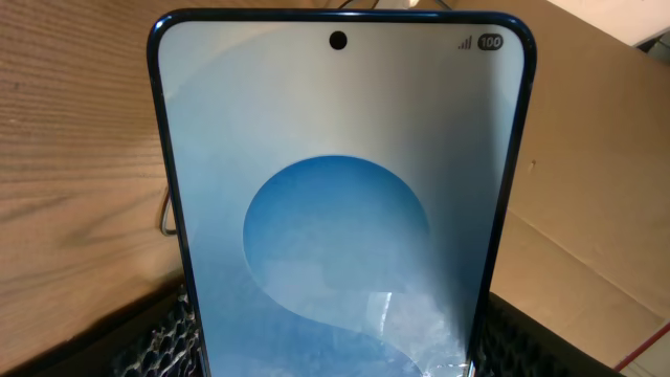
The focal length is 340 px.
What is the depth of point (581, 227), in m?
0.738
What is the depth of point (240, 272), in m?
0.084
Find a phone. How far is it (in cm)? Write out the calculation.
Pixel: (340, 114)
Endpoints: (171, 192), (508, 194)
Span in the image = √((508 − 171)² + (194 − 192)²) = 337 px
Actual span ≈ 7.6 cm
Depth = focal length × actual span ÷ span in the image = 340 × 7.6 ÷ 337 = 7.7 cm
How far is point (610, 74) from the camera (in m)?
0.691
